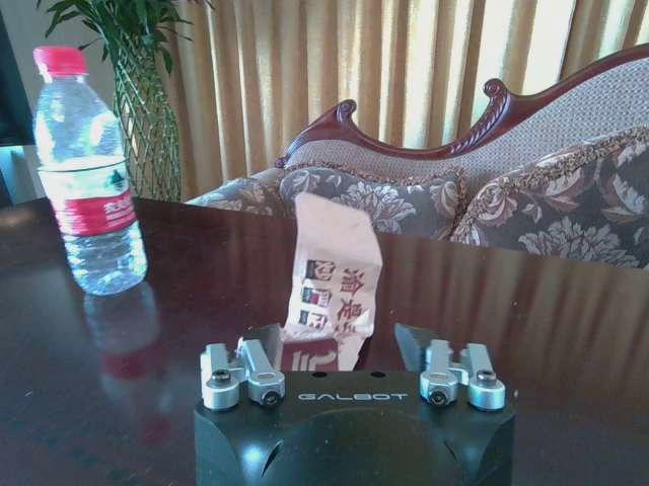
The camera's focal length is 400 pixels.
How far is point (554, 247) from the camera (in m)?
1.17
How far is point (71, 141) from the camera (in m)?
0.31
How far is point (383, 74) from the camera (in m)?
2.04
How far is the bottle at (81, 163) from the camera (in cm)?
32.9
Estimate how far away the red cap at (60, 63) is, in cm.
29.6
